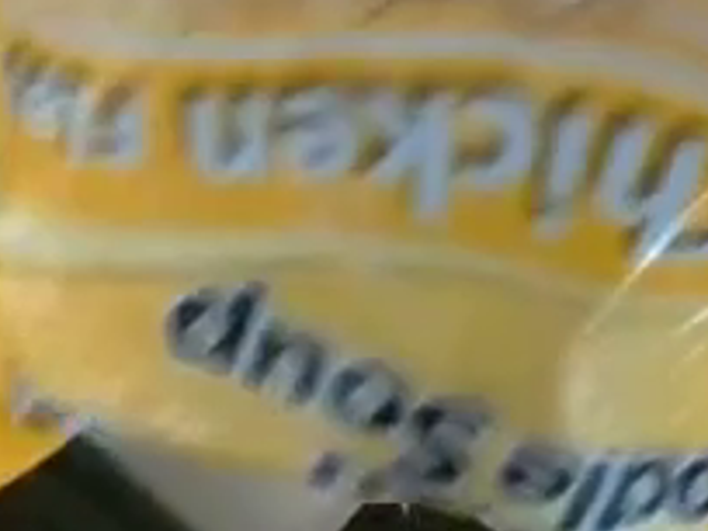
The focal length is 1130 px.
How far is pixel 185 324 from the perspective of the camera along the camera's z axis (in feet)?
0.318

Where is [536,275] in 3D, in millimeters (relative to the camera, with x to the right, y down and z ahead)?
(15, 1, 95)

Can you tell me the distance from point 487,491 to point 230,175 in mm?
37

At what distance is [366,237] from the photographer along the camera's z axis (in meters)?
0.094

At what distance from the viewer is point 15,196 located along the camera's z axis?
93mm

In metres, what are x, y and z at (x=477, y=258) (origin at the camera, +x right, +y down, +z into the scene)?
(0.010, 0.000, 0.095)

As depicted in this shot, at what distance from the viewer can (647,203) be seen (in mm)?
93

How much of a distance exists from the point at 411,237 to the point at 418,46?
16 millimetres

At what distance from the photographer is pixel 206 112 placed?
90 mm

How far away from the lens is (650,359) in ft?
0.322

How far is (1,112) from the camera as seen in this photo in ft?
0.302

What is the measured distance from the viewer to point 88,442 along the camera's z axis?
0.164 metres

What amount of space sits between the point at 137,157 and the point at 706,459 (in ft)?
0.188

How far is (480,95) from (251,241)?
0.022 metres

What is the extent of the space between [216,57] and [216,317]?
0.073 feet

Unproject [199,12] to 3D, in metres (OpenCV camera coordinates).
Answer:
(-0.012, -0.019, 0.087)

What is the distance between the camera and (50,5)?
0.090 m

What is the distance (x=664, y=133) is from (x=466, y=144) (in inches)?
0.61
